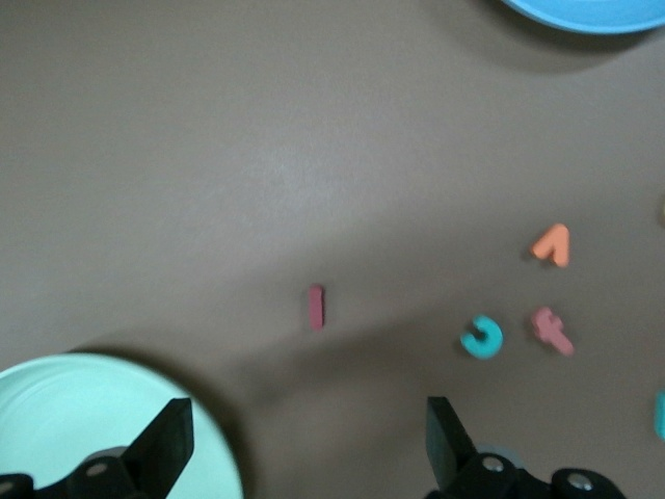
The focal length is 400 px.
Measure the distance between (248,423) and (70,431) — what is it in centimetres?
11.7

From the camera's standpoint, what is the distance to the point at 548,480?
0.873 ft

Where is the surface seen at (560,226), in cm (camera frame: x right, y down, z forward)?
(14.2, -1.8, 25.4)

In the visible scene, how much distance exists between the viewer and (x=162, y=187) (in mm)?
259

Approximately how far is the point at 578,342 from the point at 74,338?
336mm

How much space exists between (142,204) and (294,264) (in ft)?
0.347

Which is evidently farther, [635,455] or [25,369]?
[635,455]

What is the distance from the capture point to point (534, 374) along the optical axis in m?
0.267

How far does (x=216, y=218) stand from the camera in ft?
0.854

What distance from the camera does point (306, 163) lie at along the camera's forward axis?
258mm

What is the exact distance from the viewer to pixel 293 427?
27.0 cm

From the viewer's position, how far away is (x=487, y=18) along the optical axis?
25.1 cm

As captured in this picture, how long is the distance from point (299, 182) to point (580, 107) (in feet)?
0.608

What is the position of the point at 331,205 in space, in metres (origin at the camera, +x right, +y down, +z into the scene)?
(-0.002, -0.031, 0.260)

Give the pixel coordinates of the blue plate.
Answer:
[591, 14]

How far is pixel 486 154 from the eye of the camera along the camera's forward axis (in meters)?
0.257
